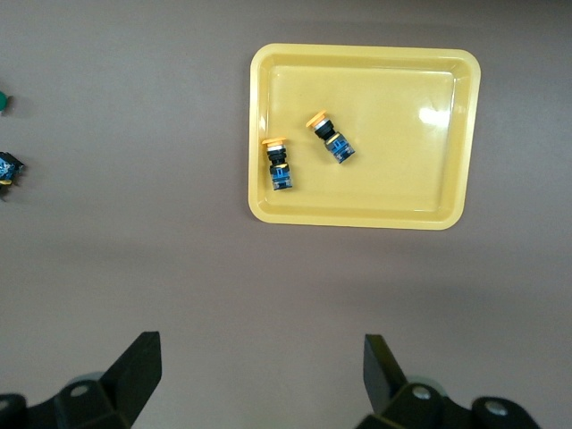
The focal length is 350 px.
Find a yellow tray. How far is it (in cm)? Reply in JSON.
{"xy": [402, 103], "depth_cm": 53.2}
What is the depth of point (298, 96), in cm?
53.7
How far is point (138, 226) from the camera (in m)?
0.58
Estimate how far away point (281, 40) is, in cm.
52.2
